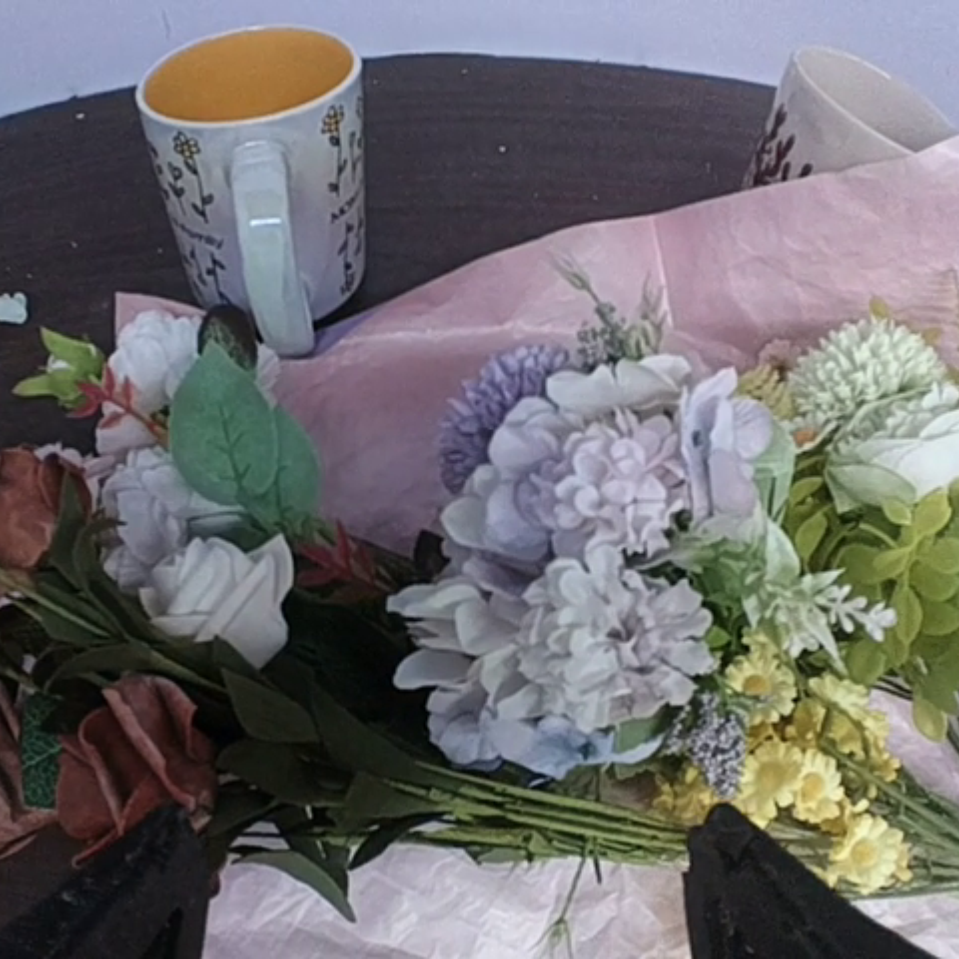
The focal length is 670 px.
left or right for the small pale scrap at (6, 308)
left
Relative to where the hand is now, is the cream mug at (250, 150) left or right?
left
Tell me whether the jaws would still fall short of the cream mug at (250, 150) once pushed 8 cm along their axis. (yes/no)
yes
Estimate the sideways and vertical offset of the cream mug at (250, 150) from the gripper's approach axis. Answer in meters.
left 0.067 m; up 0.112 m
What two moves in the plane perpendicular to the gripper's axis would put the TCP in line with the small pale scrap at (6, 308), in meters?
left 0.235 m; up 0.056 m
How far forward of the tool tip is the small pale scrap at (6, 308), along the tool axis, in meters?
0.250 m
